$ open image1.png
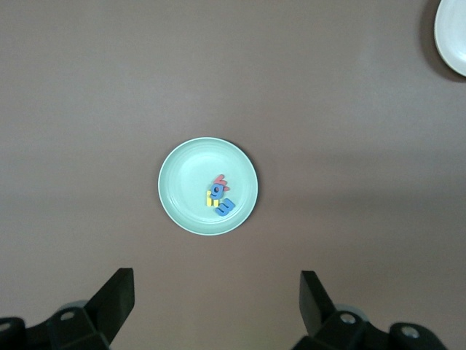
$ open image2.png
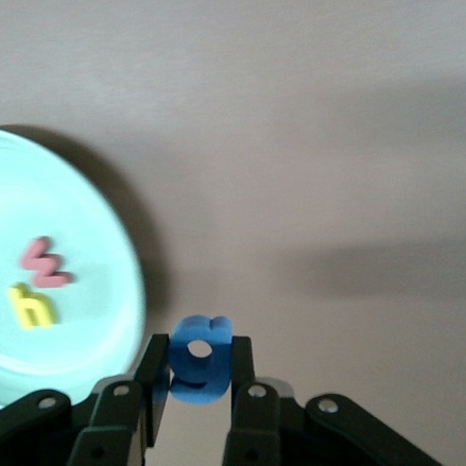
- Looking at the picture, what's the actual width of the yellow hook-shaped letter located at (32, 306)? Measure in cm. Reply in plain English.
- Something like 2.6 centimeters.
